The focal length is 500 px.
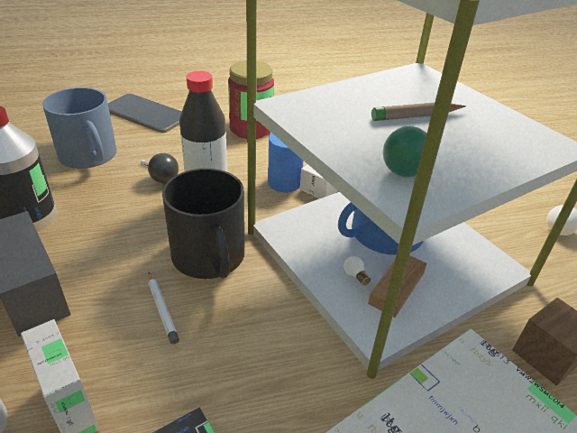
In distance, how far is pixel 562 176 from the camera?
0.463 meters

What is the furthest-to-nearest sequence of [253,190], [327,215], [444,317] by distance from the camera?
1. [327,215]
2. [253,190]
3. [444,317]

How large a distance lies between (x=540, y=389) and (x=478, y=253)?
0.195 m

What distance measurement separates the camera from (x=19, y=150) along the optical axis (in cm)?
56.0

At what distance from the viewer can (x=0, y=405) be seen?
0.422 metres

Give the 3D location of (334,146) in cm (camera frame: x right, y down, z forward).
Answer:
(4.2, -6.4, 46.0)

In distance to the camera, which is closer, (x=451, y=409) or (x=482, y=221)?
(x=451, y=409)

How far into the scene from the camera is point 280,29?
48.34 inches

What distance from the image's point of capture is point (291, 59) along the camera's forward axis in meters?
1.085

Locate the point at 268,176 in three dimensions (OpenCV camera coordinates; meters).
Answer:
(-0.029, -0.057, 0.711)

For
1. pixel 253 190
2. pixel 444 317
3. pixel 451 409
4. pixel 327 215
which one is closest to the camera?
pixel 451 409

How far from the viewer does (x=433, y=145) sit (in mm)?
316

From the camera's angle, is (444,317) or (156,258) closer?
(444,317)

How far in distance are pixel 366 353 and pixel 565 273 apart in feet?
0.965

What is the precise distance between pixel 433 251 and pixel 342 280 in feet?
0.415

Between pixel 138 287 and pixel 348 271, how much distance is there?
23.5 cm

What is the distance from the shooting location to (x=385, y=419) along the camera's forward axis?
0.413 m

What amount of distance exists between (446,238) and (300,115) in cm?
25.5

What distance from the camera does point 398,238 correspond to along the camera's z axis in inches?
14.99

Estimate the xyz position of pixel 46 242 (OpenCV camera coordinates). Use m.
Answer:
(-0.294, 0.031, 0.606)

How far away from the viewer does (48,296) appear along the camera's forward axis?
493 mm

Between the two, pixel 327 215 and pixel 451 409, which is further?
pixel 327 215

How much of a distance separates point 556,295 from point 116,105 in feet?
2.404
